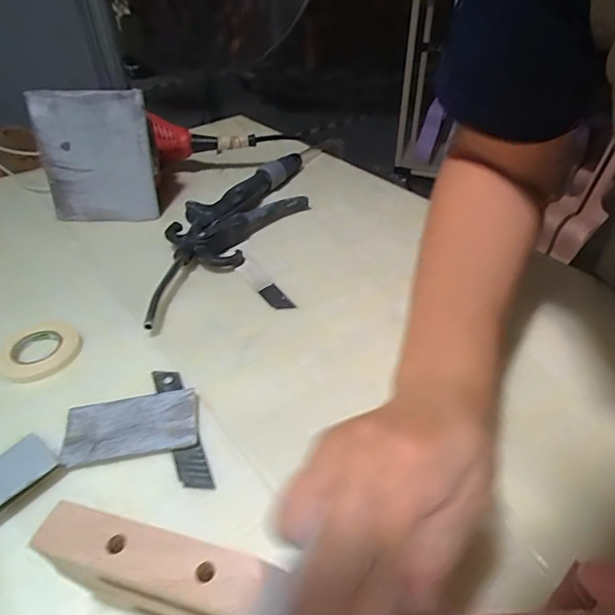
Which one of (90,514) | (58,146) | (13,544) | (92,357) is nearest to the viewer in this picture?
(90,514)

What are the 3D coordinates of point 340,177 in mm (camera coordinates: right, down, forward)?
(39, -155, 564)

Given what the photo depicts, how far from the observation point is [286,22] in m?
2.203

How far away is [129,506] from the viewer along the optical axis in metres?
0.257

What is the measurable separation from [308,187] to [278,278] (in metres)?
0.176

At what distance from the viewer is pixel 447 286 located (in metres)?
0.284

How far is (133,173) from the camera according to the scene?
484mm

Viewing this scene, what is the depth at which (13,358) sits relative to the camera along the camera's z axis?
0.338m

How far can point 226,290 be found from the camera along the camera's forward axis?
402mm

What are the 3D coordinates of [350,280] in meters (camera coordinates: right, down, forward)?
(0.038, -0.023, 0.410)

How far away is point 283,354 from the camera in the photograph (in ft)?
1.126

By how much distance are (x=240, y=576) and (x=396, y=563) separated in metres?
0.054

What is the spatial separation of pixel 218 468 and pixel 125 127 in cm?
34.9

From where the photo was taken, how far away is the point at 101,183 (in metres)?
0.485

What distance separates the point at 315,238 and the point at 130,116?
21.1 centimetres

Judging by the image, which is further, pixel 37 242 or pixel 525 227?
pixel 37 242

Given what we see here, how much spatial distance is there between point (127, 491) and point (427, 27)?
188.1 cm

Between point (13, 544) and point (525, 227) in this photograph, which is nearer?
point (13, 544)

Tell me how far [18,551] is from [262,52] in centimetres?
245.9

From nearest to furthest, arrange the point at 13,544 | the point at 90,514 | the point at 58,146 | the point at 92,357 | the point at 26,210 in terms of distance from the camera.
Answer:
1. the point at 90,514
2. the point at 13,544
3. the point at 92,357
4. the point at 58,146
5. the point at 26,210

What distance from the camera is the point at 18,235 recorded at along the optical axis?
1.616ft

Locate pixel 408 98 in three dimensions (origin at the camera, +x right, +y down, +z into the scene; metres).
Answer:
(0.376, -0.780, 1.765)

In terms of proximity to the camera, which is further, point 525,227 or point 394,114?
point 394,114
